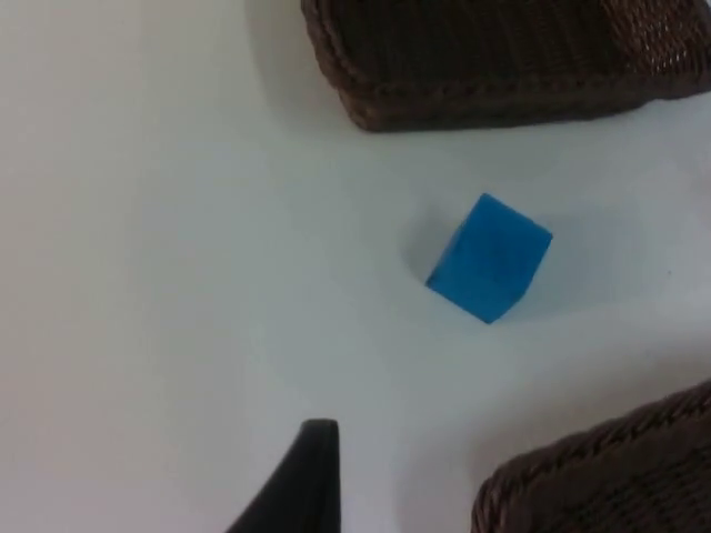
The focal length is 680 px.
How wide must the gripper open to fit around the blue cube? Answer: roughly 5.1 centimeters
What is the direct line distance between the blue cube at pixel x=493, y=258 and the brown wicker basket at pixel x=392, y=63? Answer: About 17.4 centimeters.
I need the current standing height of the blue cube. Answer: It's 4.9 centimeters tall.
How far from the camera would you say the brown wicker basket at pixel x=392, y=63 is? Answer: 48.6 centimeters from the camera.
